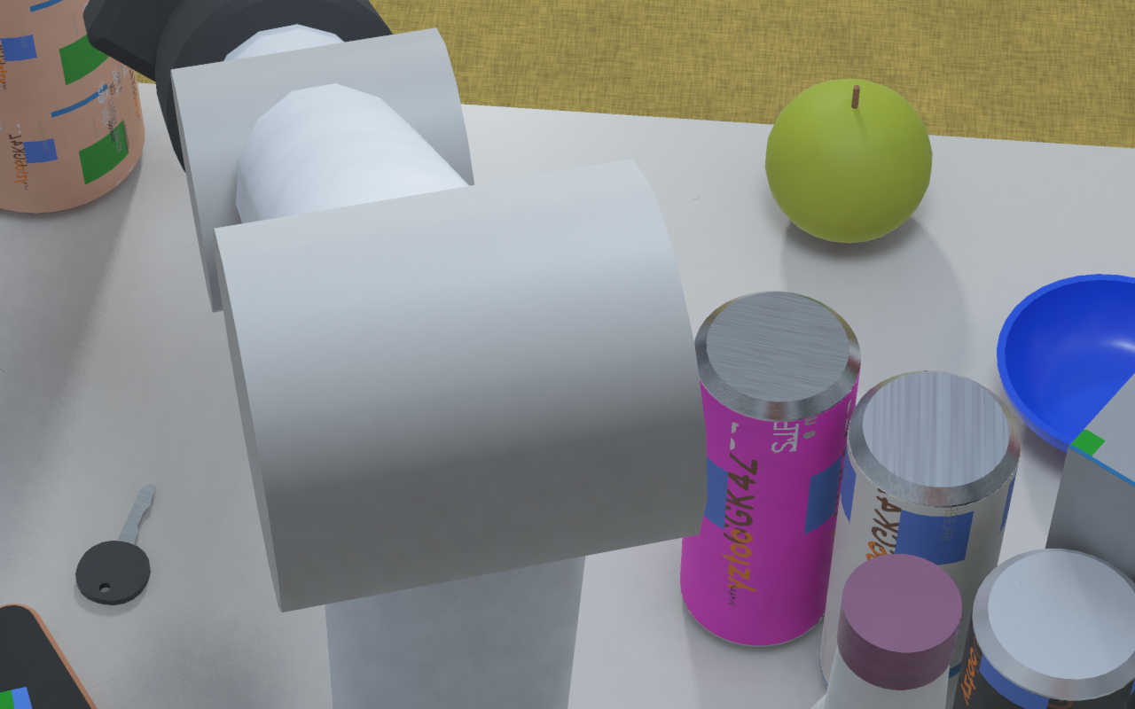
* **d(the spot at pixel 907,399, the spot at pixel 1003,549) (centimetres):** 14.8
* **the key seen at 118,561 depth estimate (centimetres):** 98.4
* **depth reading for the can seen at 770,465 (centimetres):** 88.0
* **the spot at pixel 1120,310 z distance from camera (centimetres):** 104.4
